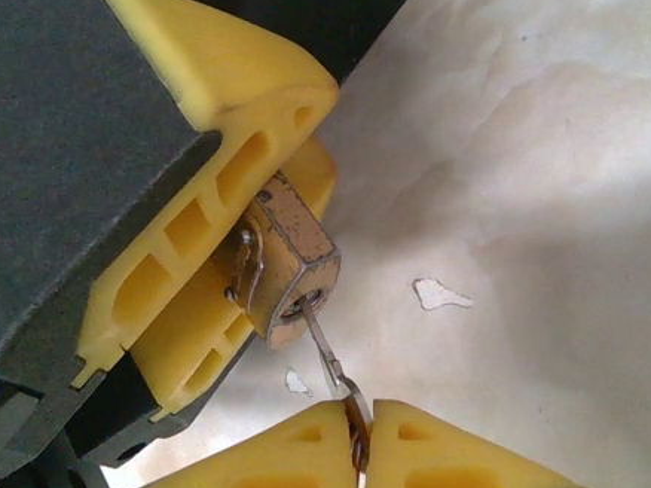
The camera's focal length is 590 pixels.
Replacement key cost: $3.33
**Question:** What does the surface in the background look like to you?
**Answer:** It is a pale, mottled cream surface with a couple of white patches.

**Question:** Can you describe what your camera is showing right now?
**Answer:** A worn brass-coloured padlock is held in one gripper's yellow fingers while the yellow fingers at the bottom of the view hold a thin metal key in its keyhole, above a pale surface.

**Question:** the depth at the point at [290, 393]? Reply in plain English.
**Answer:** Somewhere near 0.163 meters.

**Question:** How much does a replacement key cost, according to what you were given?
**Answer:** $3.33

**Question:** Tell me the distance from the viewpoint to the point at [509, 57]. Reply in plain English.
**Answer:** 0.125 meters, roughly.

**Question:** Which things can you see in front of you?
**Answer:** A padlock, a key, and yellow gripper fingers

